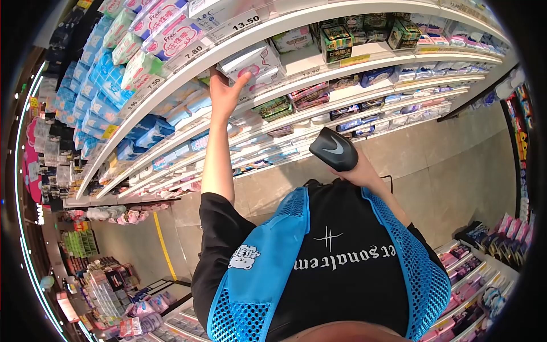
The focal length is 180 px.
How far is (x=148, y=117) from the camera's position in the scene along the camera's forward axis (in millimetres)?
414

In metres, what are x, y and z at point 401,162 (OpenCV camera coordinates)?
(1.174, -0.061, 1.279)

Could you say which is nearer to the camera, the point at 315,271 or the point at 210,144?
the point at 315,271

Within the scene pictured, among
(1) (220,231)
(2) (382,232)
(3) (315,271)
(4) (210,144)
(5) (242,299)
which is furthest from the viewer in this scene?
(4) (210,144)

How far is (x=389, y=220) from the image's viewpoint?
24.5 cm

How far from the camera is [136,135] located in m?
0.464

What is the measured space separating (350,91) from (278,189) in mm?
1167

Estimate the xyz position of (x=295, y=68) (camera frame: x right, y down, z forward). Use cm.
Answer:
(6.5, -27.4, 42.4)

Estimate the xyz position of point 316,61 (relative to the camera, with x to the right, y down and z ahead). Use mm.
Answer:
(124, -299, 413)

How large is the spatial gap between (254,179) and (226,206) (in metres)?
1.308

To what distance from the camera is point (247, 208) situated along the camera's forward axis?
1695 mm

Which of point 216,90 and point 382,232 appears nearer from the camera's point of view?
point 382,232

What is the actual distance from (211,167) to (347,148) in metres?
0.296

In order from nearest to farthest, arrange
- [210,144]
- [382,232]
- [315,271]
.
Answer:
1. [315,271]
2. [382,232]
3. [210,144]

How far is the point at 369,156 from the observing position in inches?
55.93

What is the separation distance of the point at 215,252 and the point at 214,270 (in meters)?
0.037

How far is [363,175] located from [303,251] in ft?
0.688

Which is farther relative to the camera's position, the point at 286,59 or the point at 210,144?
the point at 286,59

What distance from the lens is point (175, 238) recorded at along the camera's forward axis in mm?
2242

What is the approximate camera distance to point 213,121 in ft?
1.207

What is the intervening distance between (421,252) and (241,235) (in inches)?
13.16

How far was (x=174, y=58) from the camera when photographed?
0.225m

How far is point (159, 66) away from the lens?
23.5 centimetres
